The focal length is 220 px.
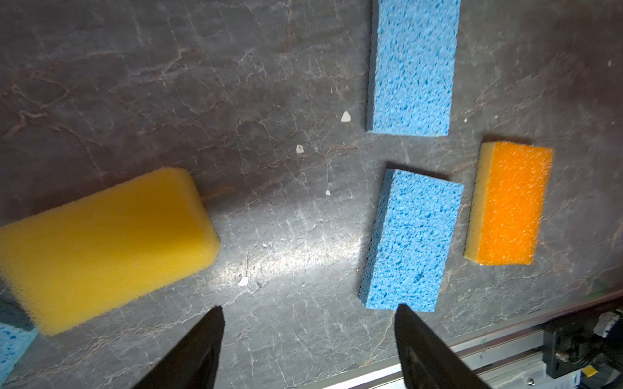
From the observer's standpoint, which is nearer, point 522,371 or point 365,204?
point 365,204

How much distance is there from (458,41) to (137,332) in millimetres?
364

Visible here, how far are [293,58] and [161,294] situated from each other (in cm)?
20.5

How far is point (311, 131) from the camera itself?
0.185m

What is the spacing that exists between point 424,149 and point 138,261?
0.812 feet

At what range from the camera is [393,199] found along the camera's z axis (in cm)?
19.1

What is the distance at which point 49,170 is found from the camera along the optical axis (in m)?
0.150

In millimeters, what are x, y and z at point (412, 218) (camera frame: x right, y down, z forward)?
(94, 21, 199)

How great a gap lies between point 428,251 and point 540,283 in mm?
191

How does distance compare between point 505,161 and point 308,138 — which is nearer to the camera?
point 308,138

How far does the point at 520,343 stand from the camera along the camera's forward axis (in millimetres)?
272

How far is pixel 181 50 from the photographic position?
15.8 cm

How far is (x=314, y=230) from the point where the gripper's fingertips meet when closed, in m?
0.104

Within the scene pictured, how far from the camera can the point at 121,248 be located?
14.1 cm

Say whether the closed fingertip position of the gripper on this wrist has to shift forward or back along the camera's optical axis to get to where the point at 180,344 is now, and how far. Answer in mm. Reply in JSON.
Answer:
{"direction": "back", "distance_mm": 22}

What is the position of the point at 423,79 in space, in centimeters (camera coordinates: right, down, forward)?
(9.7, -9.0, 18.6)

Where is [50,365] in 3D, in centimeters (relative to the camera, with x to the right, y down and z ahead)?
(-19.3, 12.0, 16.4)

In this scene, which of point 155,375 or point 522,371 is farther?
point 522,371

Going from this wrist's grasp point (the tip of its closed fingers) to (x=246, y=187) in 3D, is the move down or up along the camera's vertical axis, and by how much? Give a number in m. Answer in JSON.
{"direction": "up", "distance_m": 0.055}

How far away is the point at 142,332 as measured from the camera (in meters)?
0.175

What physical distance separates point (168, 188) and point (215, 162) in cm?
4.0

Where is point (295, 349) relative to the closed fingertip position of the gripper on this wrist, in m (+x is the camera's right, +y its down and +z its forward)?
(-0.012, 0.087, 0.112)

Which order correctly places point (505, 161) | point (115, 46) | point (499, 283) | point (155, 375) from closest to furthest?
point (155, 375)
point (115, 46)
point (505, 161)
point (499, 283)

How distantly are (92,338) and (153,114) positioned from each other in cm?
16.6

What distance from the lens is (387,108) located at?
18.2cm

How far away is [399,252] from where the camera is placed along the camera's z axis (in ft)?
0.655

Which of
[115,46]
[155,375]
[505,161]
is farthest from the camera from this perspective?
[505,161]
